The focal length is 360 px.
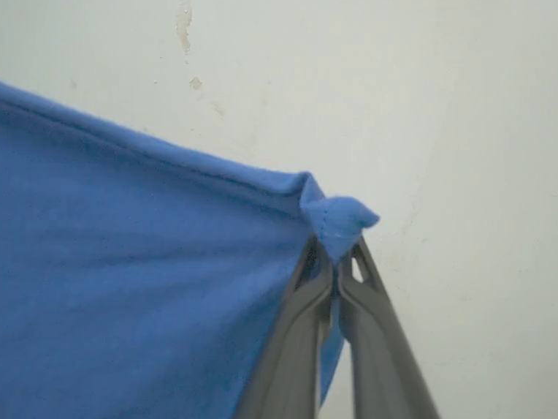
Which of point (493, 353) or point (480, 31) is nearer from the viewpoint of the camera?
point (480, 31)

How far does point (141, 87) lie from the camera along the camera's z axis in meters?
0.521

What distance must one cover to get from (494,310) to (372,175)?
258 millimetres

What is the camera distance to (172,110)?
51.7 cm

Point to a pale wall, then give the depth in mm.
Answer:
[531, 73], 405 mm

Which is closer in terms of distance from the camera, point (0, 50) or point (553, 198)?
point (553, 198)

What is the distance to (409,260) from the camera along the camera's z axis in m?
0.484

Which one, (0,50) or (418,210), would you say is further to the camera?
(0,50)

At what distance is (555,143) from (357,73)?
276mm

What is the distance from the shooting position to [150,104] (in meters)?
0.522

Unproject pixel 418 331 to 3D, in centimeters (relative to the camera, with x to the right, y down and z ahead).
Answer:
(20.0, 17.8, 50.5)

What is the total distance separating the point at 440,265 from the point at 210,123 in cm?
37.1

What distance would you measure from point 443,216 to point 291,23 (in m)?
0.328

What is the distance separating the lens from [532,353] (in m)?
0.473

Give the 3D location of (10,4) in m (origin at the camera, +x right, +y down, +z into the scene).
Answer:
(-0.374, -0.287, 0.536)

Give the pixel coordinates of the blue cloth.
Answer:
[55, 279]

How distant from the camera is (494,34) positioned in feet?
1.338

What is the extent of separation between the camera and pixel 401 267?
0.489m

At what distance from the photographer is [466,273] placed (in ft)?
1.538
